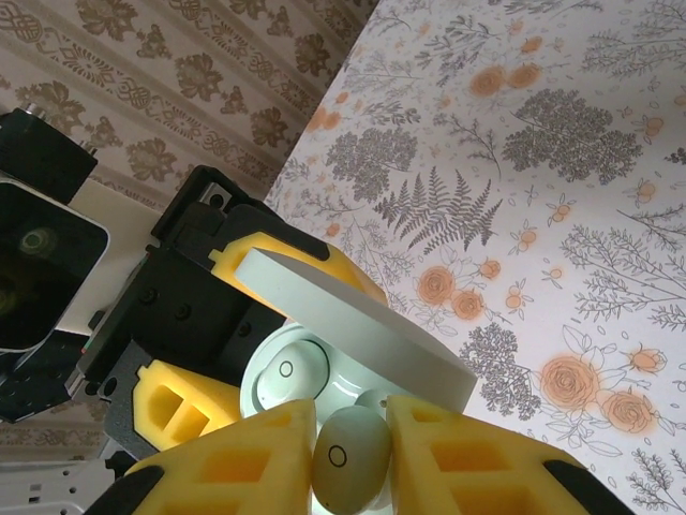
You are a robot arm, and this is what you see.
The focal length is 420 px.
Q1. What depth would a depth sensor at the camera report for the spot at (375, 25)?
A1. roughly 64.1 cm

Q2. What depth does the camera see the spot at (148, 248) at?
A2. roughly 15.1 cm

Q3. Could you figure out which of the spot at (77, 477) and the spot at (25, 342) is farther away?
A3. the spot at (77, 477)

